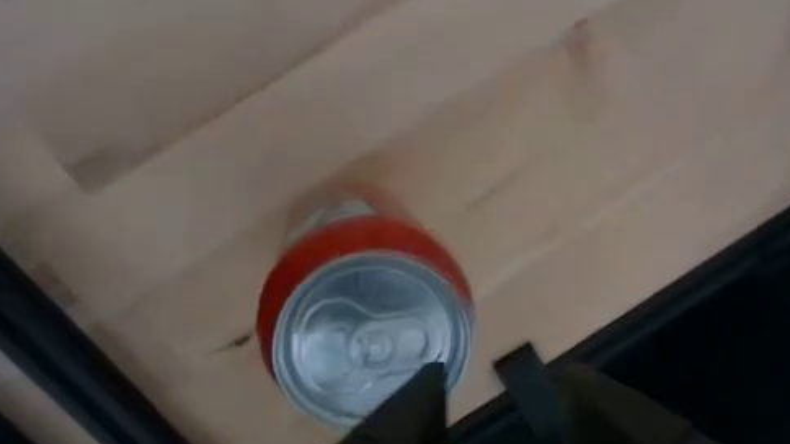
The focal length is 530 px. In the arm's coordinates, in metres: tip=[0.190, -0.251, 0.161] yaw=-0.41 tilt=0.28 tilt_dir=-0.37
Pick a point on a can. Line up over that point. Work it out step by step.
Can: at (366, 301)
Spot straight below the gripper: (442, 317)
Error right in the image ≈ -0.021 m
Error up in the image ≈ 0.007 m
Image right, in the arm's axes = (cos(yaw), sin(yaw)) = (cos(-0.41), sin(-0.41)) = (0.917, -0.399)
Image up, in the arm's axes = (-sin(yaw), cos(yaw)) = (0.399, 0.917)
Move = error right × image right + error up × image up = -0.021 × (0.917, -0.399) + 0.007 × (0.399, 0.917) = (-0.016, 0.015) m
New position = tip + move = (0.190, -0.251) + (-0.016, 0.015) = (0.174, -0.236) m
Distance to move = √((-0.016)² + 0.015²) = 0.022 m
Lined up before moving (within 0.02 m)? 0.022 ≥ 0.02, so no
